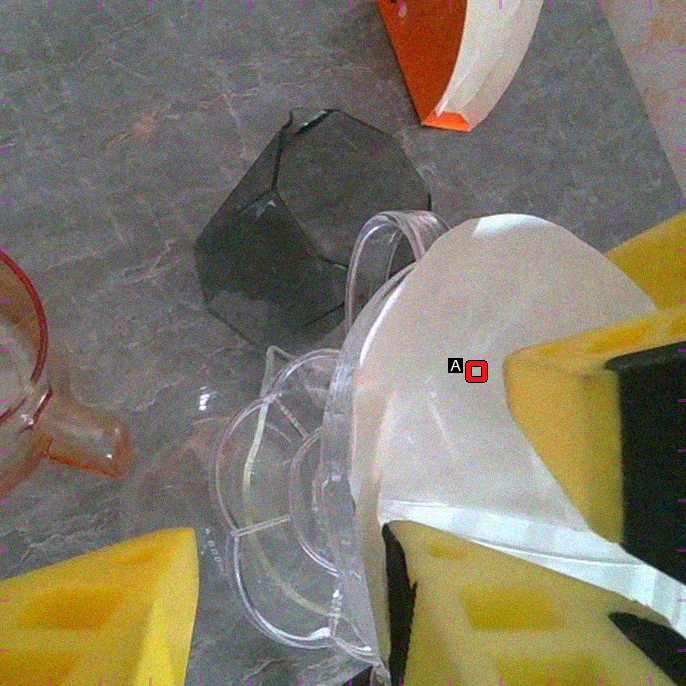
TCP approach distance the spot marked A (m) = 0.05
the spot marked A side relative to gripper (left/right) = right
